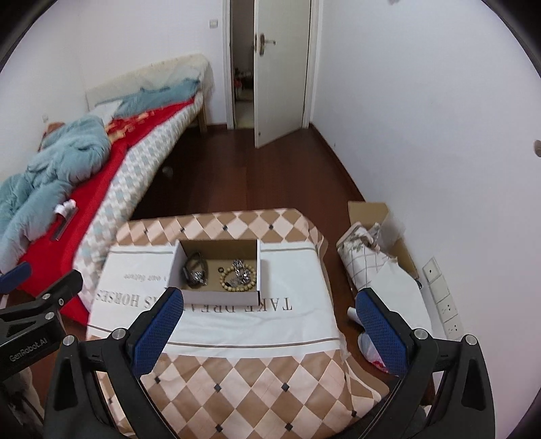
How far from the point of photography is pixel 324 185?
4.799 feet

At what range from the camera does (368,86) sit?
3.056 feet

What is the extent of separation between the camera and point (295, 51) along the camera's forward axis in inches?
55.55

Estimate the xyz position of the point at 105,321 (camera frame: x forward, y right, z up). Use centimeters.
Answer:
(34.1, -38.3, -21.7)

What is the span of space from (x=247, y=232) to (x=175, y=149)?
5.801ft

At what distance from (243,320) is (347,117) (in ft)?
4.93

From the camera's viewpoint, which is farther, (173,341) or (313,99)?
(313,99)

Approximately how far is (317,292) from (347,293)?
1.795ft

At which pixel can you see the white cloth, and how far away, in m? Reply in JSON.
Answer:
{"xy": [216, 321], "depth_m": 0.380}

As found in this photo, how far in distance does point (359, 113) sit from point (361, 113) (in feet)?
0.06

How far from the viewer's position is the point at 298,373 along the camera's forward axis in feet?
1.02

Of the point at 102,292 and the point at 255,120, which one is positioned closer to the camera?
the point at 102,292

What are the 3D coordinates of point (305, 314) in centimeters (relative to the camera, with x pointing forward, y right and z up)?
(39.5, 7.3, -17.2)

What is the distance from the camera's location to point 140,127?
109.2 centimetres

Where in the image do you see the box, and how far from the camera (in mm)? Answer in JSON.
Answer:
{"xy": [216, 297], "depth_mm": 368}

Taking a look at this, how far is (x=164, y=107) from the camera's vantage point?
4.572 ft

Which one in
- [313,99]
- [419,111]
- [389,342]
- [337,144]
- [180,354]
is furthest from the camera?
[313,99]

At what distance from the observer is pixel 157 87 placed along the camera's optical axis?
1558 millimetres

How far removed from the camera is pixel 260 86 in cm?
139.9
